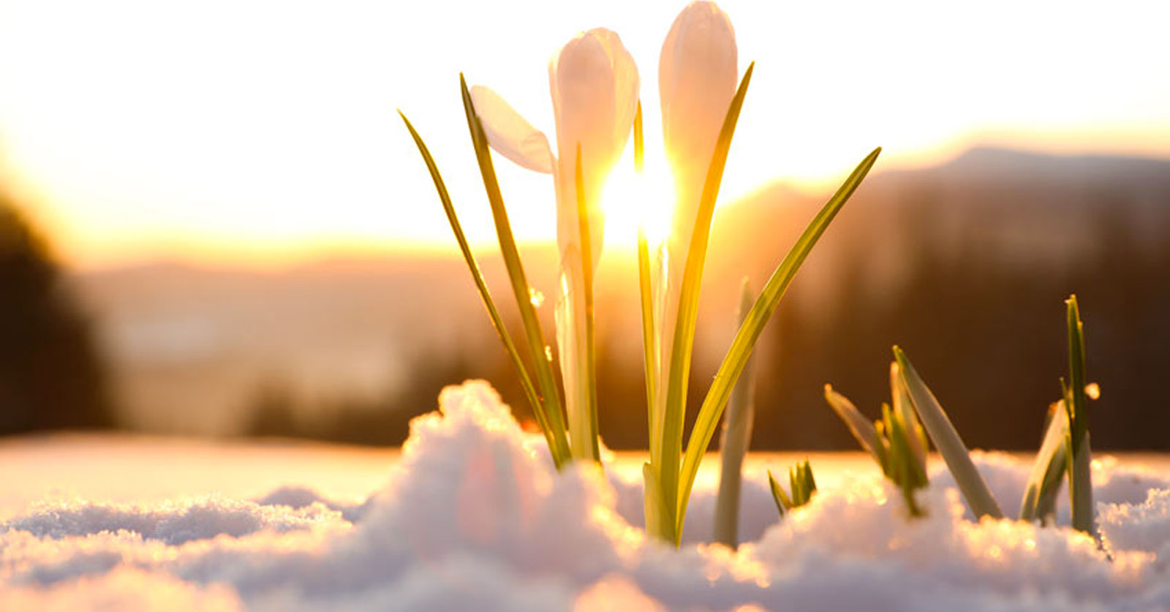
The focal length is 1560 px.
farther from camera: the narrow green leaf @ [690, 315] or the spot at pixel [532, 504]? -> The narrow green leaf @ [690, 315].
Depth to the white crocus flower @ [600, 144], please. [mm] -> 323 millimetres.
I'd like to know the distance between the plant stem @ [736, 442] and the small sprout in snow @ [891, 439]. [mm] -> 76 millimetres.
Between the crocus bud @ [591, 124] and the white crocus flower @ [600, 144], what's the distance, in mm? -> 5 millimetres.
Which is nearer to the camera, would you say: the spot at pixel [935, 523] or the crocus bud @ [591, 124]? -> The spot at pixel [935, 523].
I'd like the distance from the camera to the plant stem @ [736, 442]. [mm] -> 341 millimetres.
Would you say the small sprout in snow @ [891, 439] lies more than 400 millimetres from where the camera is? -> No.
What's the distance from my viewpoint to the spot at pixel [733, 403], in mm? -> 343 millimetres.
